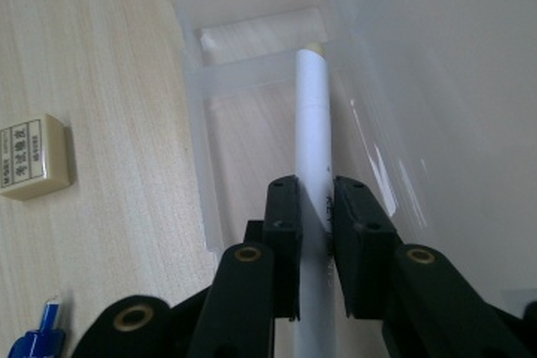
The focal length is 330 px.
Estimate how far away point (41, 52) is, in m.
0.17
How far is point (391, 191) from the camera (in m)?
0.14
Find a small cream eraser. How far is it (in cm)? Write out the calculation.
Location: (33, 160)
Edge pixels: (28, 119), (36, 196)
Size in pixels = sqrt((36 - 28)**2 + (196 - 119)**2) = 77 px
Actual size ~ 3.3 cm
Depth = focal length * actual size / size in pixels = 330 * 3.3 / 77 = 14.1 cm
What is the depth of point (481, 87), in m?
0.15
